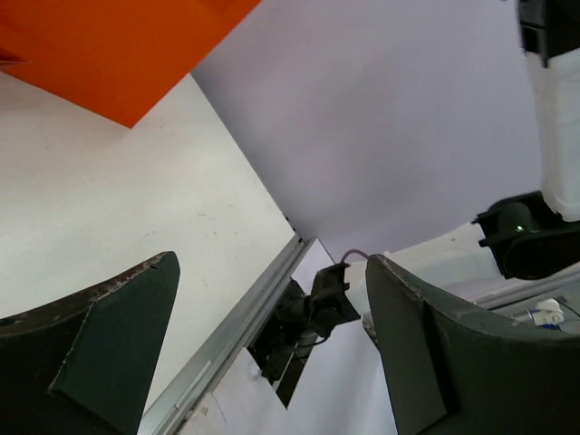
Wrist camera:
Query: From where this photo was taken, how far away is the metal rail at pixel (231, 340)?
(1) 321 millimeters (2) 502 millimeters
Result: 2
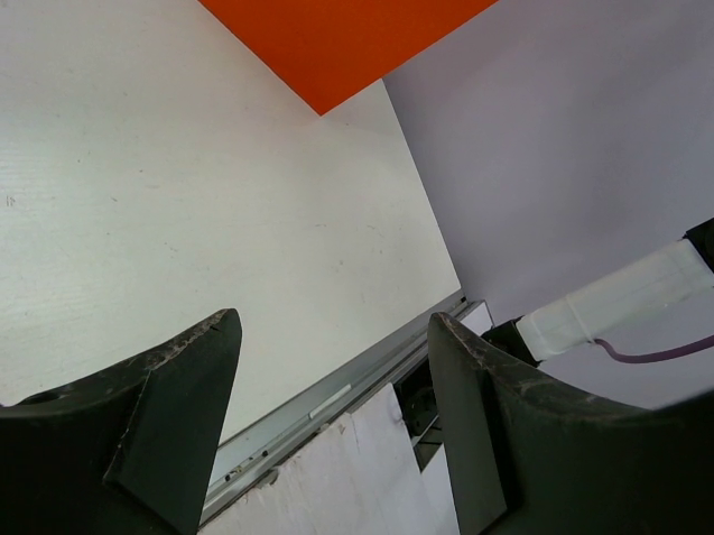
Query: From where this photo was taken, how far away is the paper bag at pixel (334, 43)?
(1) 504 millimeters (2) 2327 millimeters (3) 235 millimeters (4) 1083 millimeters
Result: 1
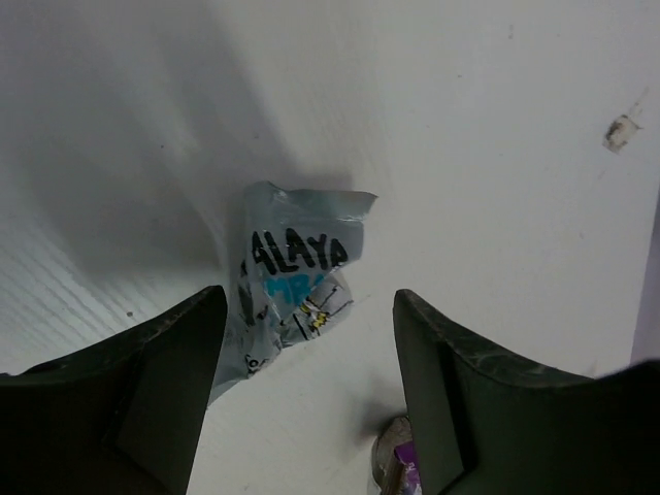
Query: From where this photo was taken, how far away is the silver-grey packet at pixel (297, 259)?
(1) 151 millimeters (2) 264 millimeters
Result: 1
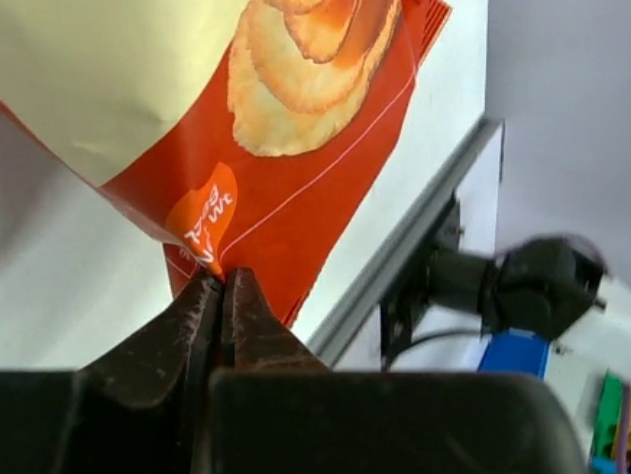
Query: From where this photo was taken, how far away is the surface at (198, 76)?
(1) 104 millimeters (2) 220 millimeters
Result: 1
